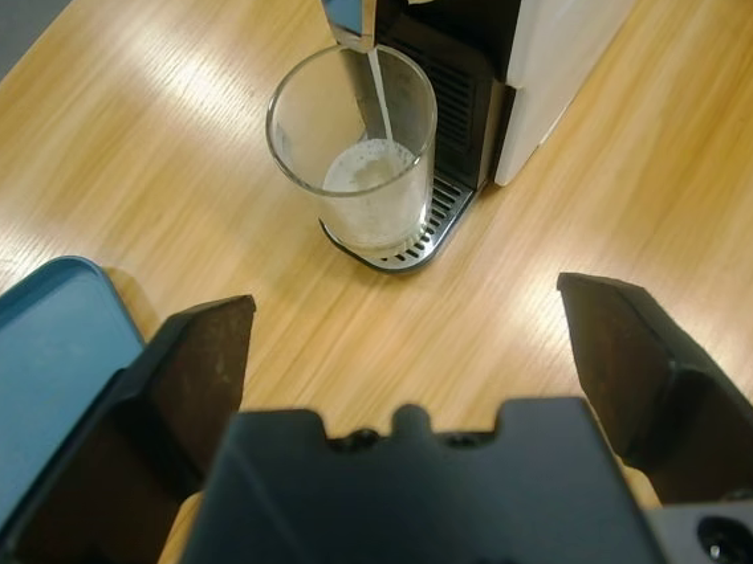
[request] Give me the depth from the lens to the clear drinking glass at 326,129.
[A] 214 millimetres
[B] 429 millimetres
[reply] [A] 214 millimetres
